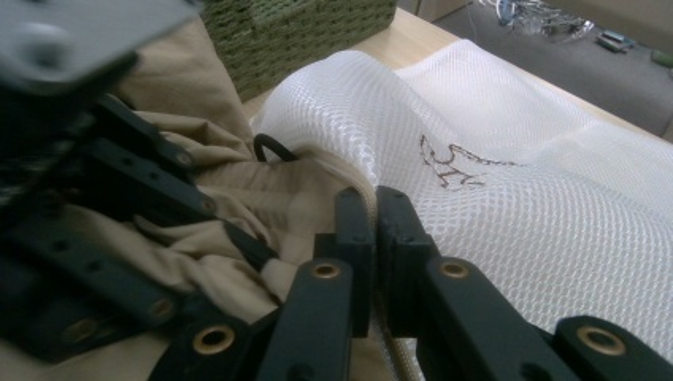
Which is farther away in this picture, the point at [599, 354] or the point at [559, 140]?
The point at [559, 140] is further.
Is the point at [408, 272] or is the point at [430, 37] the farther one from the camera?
The farther one is the point at [430, 37].
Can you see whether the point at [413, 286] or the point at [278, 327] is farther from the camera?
It would be the point at [413, 286].
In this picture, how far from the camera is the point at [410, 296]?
The point at [410, 296] sits about 7.6 centimeters away.
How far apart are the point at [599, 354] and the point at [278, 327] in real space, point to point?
That's roughly 4.8 centimeters.
